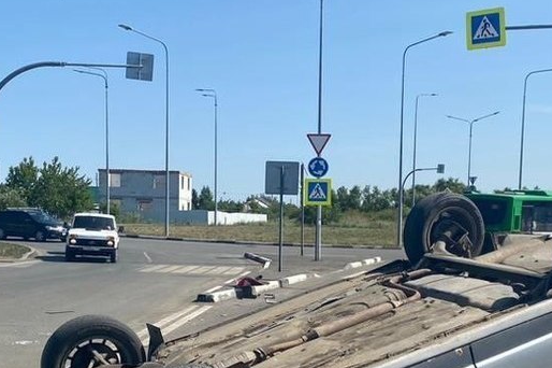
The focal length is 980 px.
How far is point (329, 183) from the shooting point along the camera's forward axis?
28175 millimetres

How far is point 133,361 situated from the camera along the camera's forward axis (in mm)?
6064

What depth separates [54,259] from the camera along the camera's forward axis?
117 feet

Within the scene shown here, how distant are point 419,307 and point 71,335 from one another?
2.12m

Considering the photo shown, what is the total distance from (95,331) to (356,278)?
1.90 metres

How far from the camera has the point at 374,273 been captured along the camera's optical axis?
6.86 metres

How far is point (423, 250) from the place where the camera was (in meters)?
7.10

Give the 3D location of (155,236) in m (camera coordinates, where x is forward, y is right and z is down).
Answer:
(62.39, -7.72, 3.36)

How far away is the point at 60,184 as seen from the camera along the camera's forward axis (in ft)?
244

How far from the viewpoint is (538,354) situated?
16.2 ft

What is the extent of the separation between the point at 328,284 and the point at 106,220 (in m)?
29.5

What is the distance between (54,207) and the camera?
2906 inches

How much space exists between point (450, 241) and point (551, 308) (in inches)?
86.3

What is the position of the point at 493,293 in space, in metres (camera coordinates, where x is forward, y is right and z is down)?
(5.64, 1.26, 0.63)

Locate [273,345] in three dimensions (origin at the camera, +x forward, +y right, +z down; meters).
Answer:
(5.45, -0.01, 0.91)

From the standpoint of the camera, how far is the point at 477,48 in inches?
869

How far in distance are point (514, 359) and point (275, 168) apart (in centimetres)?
2142

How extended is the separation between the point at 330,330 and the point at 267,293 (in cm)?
1541
